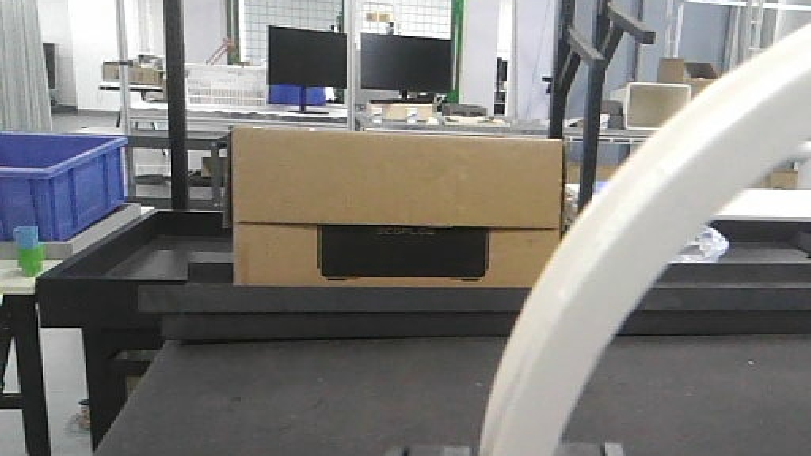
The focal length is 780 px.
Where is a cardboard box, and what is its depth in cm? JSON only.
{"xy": [368, 209], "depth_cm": 105.7}
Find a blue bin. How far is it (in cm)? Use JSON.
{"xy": [60, 181], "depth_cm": 153.2}
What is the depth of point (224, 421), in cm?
84.3
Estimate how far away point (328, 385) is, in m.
0.942
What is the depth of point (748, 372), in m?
1.045
